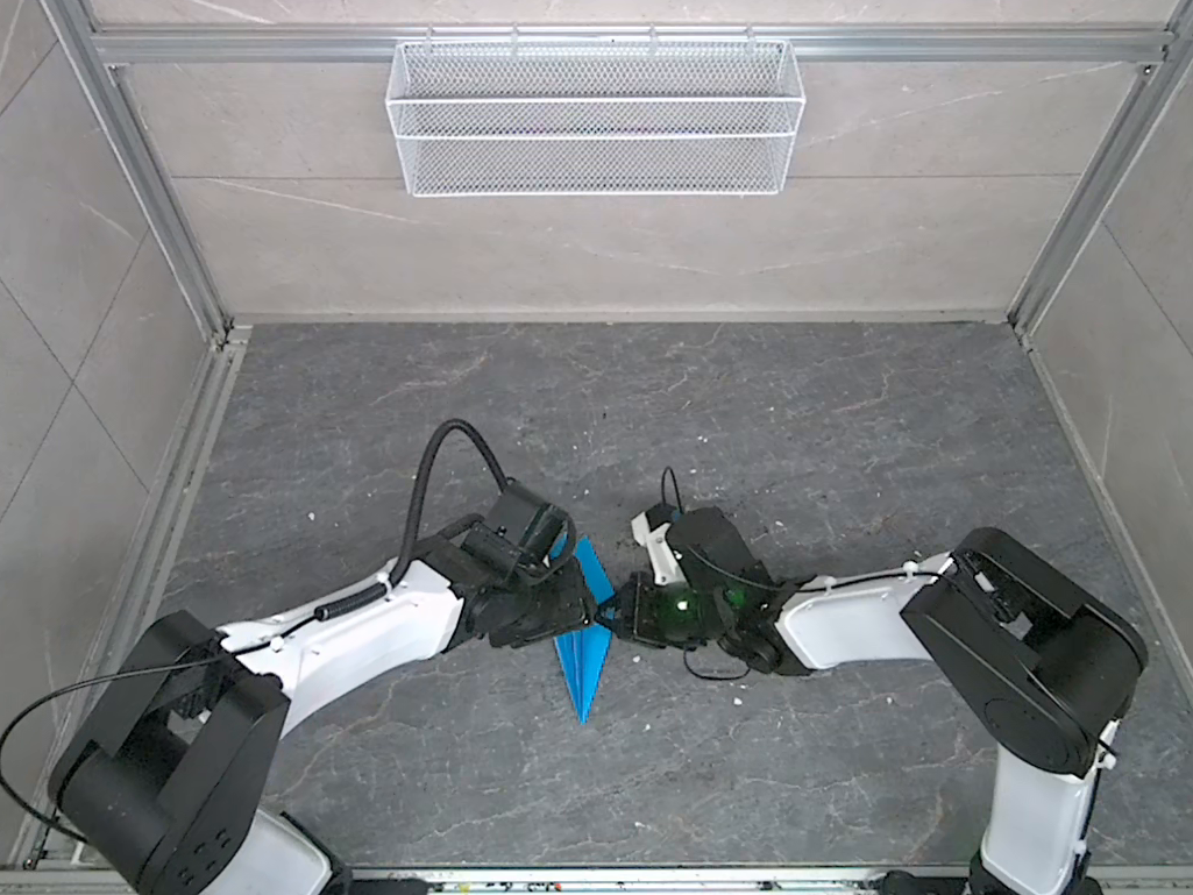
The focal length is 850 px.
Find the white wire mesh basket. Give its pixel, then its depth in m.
(505, 129), 1.030 m
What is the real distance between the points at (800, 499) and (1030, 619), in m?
0.47
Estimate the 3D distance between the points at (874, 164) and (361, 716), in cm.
89.1
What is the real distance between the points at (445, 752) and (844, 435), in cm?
62.2
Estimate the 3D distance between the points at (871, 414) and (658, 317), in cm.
33.5
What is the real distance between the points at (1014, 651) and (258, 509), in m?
0.84
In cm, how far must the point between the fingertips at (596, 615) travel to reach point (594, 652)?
4.2
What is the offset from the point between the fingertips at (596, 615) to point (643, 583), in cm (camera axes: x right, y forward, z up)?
4.5, -8.4, 5.3
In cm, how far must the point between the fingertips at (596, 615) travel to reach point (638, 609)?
11.1
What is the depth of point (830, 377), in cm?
117.4
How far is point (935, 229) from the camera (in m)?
1.16
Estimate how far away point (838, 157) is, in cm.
106.7
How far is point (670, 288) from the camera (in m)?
1.23
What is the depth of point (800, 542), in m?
1.00
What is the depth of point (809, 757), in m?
0.85
